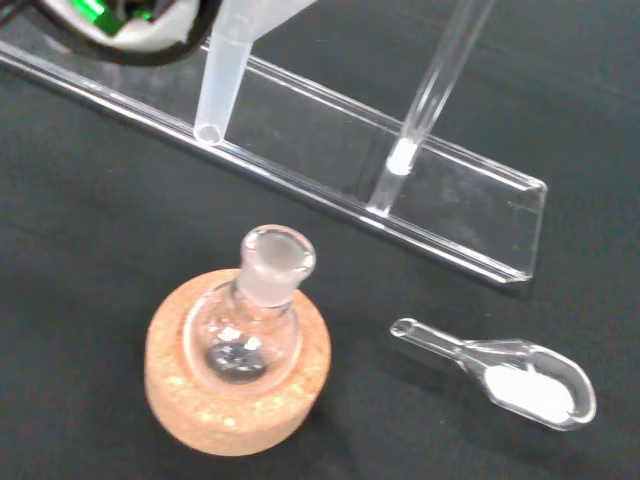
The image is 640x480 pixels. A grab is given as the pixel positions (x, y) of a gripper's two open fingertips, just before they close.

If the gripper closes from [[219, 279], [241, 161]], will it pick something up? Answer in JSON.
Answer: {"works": false, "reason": "finger_hits_object"}

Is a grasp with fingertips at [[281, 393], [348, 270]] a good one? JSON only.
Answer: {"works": false, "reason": "slips"}

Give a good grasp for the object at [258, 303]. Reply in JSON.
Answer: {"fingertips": [[171, 283], [344, 332]]}

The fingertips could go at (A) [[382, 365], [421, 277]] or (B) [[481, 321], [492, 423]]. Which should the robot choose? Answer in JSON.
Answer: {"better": "B", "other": "off_balance"}

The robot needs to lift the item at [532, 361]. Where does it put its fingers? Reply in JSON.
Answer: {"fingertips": [[481, 400], [493, 336]]}

